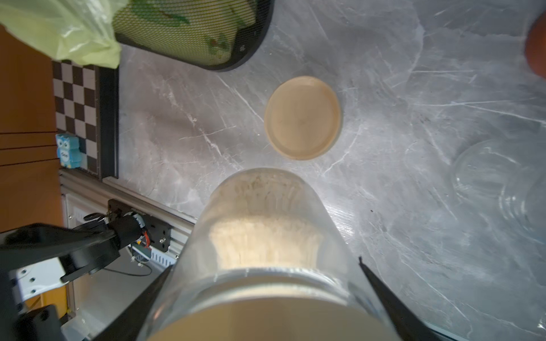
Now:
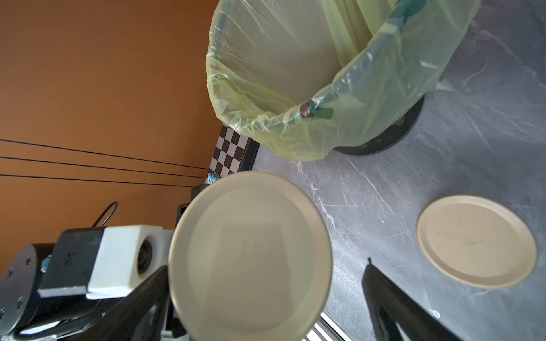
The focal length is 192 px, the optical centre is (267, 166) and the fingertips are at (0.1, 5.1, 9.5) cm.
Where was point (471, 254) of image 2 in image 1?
[302, 133]
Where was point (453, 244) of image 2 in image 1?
[291, 128]
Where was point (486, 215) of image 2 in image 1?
[309, 93]
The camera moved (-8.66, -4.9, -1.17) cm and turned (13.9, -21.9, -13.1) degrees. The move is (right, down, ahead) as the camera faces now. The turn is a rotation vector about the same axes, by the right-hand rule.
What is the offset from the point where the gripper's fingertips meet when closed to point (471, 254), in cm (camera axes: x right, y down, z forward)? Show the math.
Same point in image 1: (302, 133)
Lens distortion: small
Without the rotation = (302, 133) rotated by (-13.9, 21.9, 13.1) degrees = (389, 198)
Shift in x = 389 - 471 = -82 px
Pixels from centre = 389 - 267 = 122 px
Depth = (focal length * move right - pixels from centre * move ahead) / shift = (192 * (-8.66) - 122 * (-1.17)) / (-82) = (-1662.72 - (-142.74)) / (-82) = -1519.98 / (-82) = 18.5 cm
Right of the camera ~ 19.7 cm
Down from the camera ~ 7.9 cm
From the fingertips = (right, down, depth) - fingertips = (19.7, 7.9, 18.5) - (0.1, 5.1, 9.5) = (19.6, 2.8, 9.0) cm
If I closed now, would that point be between the fingertips? no
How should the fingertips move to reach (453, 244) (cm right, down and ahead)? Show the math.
Same point in image 1: (291, 128)
Lens distortion: small
Without the rotation = (291, 128) rotated by (-13.9, 21.9, 13.1) degrees = (376, 190)
Shift in x = 376 - 453 = -77 px
Pixels from centre = 376 - 267 = 109 px
Depth = (focal length * move right - pixels from centre * move ahead) / shift = (192 * (-8.66) - 109 * (-1.17)) / (-77) = (-1662.72 - (-127.53)) / (-77) = -1535.19 / (-77) = 19.9 cm
Right of the camera ~ 19.4 cm
Down from the camera ~ 7.6 cm
From the fingertips = (right, down, depth) - fingertips = (19.4, 7.6, 19.9) - (0.1, 5.1, 9.5) = (19.3, 2.5, 10.4) cm
If I closed now, would that point be between the fingertips? no
